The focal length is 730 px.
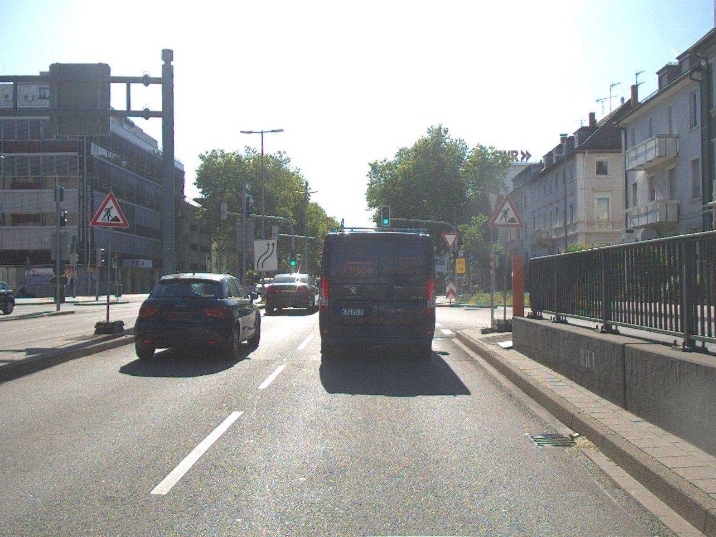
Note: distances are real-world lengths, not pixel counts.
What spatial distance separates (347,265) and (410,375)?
2329 mm

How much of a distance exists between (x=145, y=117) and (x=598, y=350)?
16211mm

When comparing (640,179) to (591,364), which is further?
(640,179)

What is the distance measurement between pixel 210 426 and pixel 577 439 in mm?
3519

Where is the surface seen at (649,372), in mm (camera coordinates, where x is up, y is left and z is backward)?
(-931, -2736, -6761)

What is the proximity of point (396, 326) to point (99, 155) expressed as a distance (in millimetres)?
65743

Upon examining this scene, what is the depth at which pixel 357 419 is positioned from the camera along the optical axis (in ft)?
25.0

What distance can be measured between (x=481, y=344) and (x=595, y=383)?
219 inches

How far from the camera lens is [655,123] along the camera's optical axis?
43384 millimetres

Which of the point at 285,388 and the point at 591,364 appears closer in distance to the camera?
the point at 591,364

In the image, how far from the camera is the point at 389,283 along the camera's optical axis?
1226 cm

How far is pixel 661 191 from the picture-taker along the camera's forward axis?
42.6 metres

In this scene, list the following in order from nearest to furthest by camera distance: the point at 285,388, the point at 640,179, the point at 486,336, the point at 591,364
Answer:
the point at 591,364 → the point at 285,388 → the point at 486,336 → the point at 640,179

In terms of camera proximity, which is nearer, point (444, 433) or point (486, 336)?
point (444, 433)

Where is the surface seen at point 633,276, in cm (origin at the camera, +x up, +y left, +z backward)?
(-8, -310, -812)

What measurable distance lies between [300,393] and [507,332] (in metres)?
7.45

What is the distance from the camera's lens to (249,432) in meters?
7.19

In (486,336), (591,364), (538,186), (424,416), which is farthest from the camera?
(538,186)

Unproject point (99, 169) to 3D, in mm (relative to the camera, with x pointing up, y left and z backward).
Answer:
(9130, 24997, -71752)

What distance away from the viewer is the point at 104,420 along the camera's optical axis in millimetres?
7626

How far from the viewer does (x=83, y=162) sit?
230ft

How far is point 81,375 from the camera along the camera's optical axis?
10601 millimetres

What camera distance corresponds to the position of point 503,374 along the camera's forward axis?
11.1 metres
